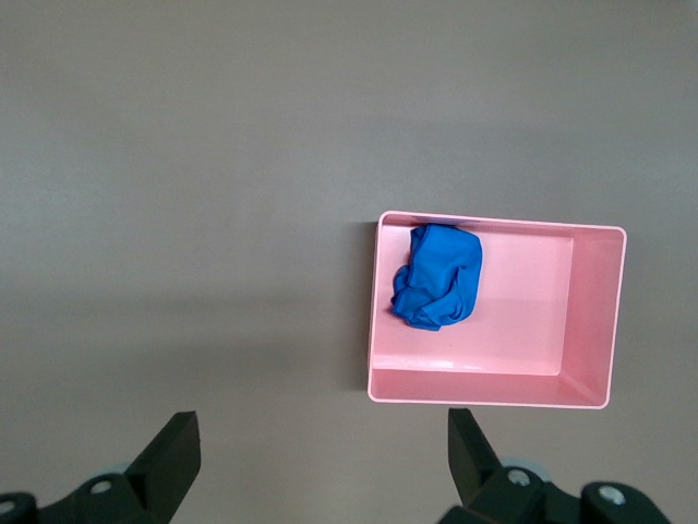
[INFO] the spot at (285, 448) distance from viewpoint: 64.1 cm.
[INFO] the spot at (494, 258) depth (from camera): 63.5 cm.
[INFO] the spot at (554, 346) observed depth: 65.1 cm.
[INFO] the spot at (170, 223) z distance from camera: 60.4 cm.
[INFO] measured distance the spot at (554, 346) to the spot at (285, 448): 44.3 cm.
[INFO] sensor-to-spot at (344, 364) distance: 63.5 cm.
